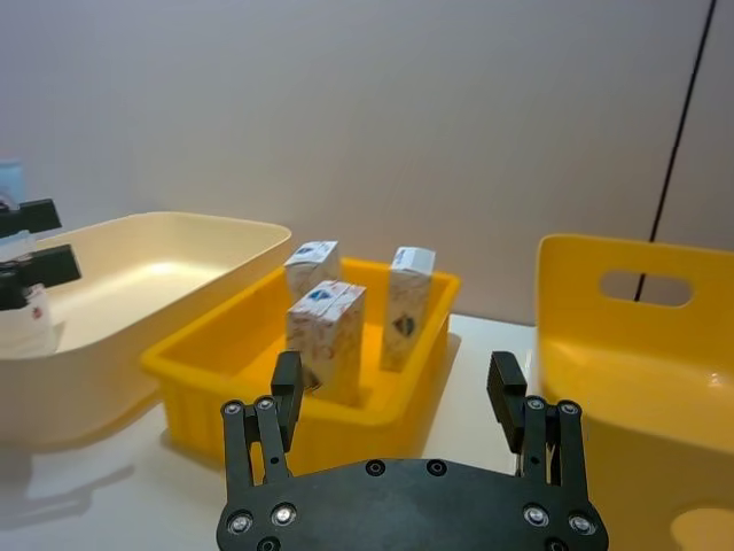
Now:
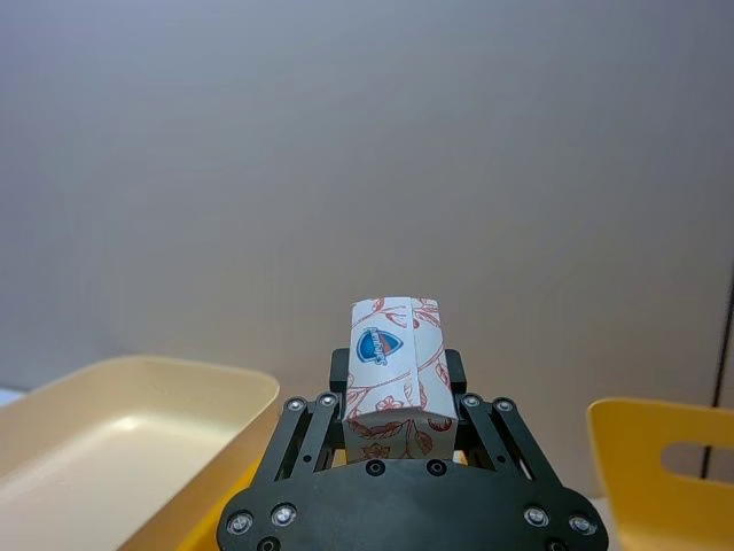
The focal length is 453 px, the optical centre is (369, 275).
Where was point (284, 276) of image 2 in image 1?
[298, 135]
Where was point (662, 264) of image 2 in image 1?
[621, 122]
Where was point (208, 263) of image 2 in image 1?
[230, 125]
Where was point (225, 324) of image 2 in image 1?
[245, 181]
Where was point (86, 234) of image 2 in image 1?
[121, 99]
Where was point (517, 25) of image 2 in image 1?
out of view
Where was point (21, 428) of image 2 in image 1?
[77, 256]
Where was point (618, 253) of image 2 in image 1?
[585, 111]
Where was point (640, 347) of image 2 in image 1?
[596, 197]
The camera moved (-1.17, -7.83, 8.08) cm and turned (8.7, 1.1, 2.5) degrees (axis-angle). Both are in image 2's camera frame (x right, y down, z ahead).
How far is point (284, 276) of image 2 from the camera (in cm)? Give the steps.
Match in image 1: (298, 135)
Lens distortion: small
Corrected for the turn = (298, 135) rotated by (-8.7, -1.1, -2.5) degrees = (287, 210)
Parallax in y = 210 - 276 = -66 px
Pixels from centre = 210 - 275 = -65 px
Depth = (focal length * move down - pixels from centre * move ahead) / parallax = (453 * (-7.83) - (-65) * 8.08) / (-66) = (-3546.99 - (-525.2)) / (-66) = -3021.79 / (-66) = 45.8 cm
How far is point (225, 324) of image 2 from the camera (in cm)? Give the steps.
Match in image 1: (245, 181)
Lens distortion: small
Corrected for the turn = (245, 181) rotated by (-8.7, -1.1, -2.5) degrees = (236, 256)
Parallax in y = 256 - 324 = -68 px
Pixels from centre = 256 - 275 = -19 px
Depth = (focal length * move down - pixels from centre * move ahead) / parallax = (453 * (-7.83) - (-19) * 8.08) / (-68) = (-3546.99 - (-153.52)) / (-68) = -3393.47 / (-68) = 49.9 cm
